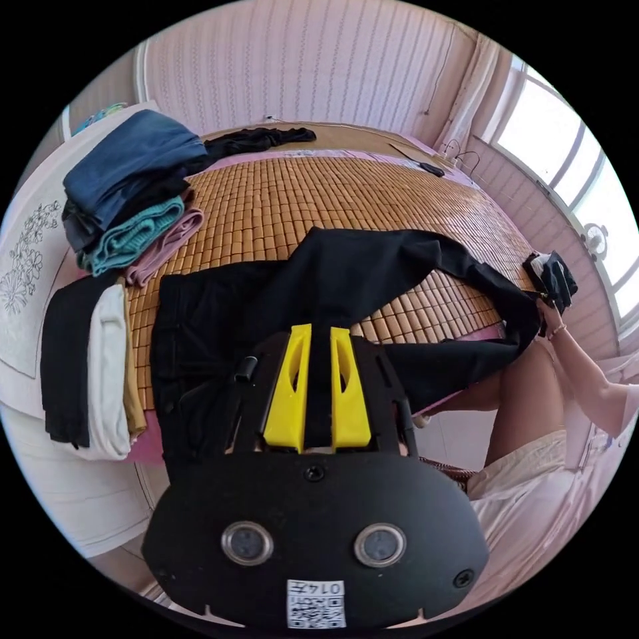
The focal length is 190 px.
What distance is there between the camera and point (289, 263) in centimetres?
38.7

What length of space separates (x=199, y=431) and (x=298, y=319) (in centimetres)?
28.6

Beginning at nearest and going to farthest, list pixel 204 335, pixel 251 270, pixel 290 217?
pixel 204 335 < pixel 251 270 < pixel 290 217

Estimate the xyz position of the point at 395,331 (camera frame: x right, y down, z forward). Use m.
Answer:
(0.166, 0.013, 0.411)

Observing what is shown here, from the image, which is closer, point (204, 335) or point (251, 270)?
point (204, 335)

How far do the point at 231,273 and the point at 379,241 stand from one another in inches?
15.07

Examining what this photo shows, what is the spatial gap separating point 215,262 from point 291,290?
24.8cm

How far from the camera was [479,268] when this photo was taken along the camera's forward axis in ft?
1.68

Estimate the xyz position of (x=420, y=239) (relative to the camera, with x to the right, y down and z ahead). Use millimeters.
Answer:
(314, -276, 516)

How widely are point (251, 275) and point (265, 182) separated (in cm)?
53.1

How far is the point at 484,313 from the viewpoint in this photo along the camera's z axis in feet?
1.54

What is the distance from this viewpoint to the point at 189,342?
0.32 metres

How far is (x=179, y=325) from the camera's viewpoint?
0.33 metres

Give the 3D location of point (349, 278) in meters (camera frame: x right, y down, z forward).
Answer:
(0.060, -0.104, 0.401)

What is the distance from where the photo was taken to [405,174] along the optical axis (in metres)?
0.81

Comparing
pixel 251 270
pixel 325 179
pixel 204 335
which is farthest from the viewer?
pixel 325 179

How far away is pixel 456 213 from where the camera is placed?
714 millimetres

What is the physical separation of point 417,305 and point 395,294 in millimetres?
72

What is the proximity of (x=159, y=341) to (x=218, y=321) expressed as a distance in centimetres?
15.5

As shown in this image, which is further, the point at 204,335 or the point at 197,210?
the point at 197,210

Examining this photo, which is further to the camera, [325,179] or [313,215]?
[325,179]

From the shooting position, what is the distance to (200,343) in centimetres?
32.6

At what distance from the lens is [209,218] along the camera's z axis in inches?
20.12
